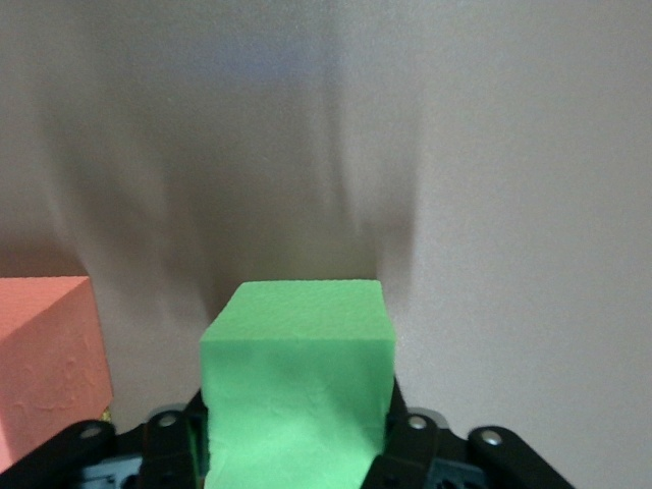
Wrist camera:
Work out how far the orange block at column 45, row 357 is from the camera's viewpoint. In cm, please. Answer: I'd say 13.9cm.
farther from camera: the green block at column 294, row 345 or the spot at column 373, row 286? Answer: Looks like the spot at column 373, row 286.
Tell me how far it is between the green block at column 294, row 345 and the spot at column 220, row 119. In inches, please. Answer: Around 3.6in.
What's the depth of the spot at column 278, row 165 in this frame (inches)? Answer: Its depth is about 6.2in.
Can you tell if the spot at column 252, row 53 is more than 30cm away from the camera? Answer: No.
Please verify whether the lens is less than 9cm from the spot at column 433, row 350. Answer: No.
